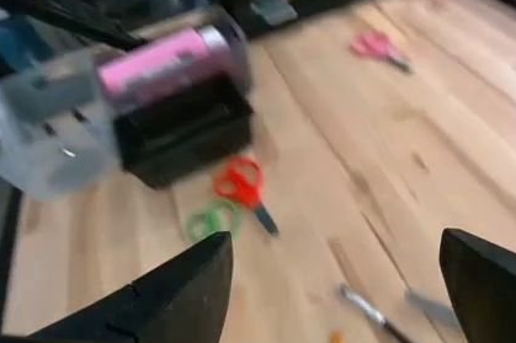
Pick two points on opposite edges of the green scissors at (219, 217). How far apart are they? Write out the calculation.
Physical size ≈ 5.7 cm
Opposite edges: (187, 224), (239, 214)
Size in pixels = √((239 - 187)² + (224 - 214)²) = 53 px
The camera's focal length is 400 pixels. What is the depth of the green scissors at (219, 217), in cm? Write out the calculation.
Depth = focal length × physical size / size in pixels = 400 × 5.7 / 53 = 43.0 cm
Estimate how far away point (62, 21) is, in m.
0.550
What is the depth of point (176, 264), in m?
0.082
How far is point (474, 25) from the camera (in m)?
0.572
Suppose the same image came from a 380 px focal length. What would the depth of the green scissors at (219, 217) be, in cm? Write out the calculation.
Depth = focal length × physical size / size in pixels = 380 × 5.7 / 53 = 40.9 cm
